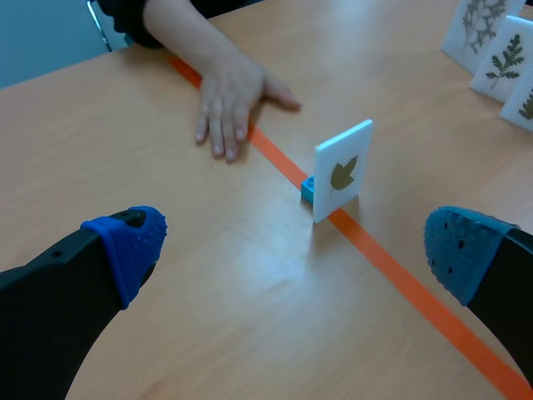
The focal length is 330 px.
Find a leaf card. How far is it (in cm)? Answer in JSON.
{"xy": [341, 156], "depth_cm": 27.0}
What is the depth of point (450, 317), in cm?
25.6
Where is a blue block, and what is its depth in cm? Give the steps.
Location: (306, 195)
Edge pixels: (307, 178), (307, 201)
Size in pixels = 201 - 178 = 23 px
Physical size ≈ 2.3 cm
Distance from the camera = focal length · physical size / size in pixels = 330 · 2.3 / 23 = 33.0 cm
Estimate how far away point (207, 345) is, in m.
0.252
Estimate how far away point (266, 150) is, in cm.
37.2
